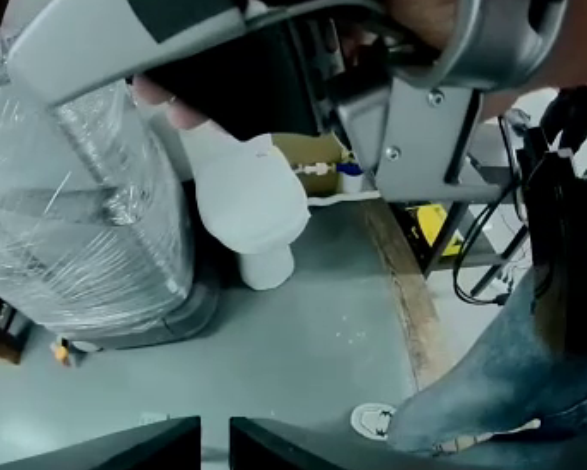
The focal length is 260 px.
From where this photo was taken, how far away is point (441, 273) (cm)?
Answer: 132.6 centimeters
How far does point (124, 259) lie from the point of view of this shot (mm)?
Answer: 644 millimeters
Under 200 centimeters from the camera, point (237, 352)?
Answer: yes
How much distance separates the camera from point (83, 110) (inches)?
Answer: 18.6 inches
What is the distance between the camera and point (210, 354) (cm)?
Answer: 100.2 centimeters
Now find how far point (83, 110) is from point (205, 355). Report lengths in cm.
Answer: 100.3 centimeters
